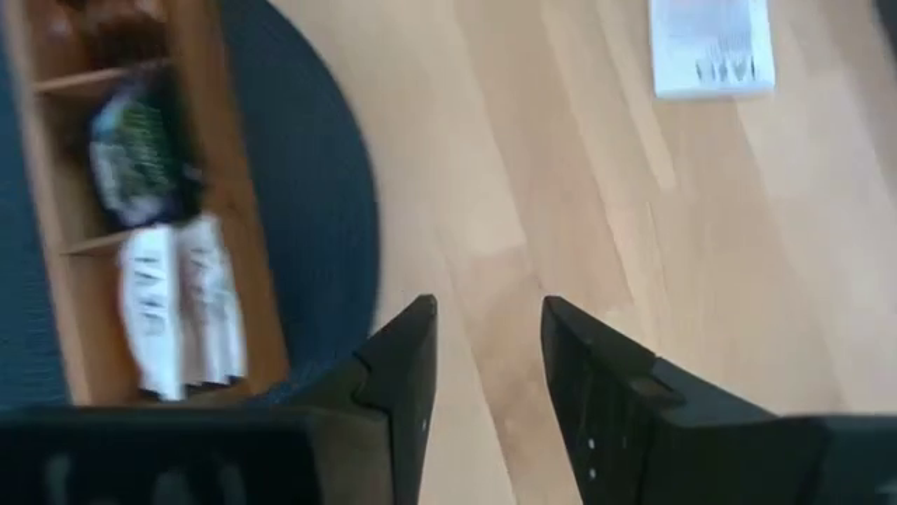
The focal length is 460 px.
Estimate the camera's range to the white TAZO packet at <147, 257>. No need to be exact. 7 inches
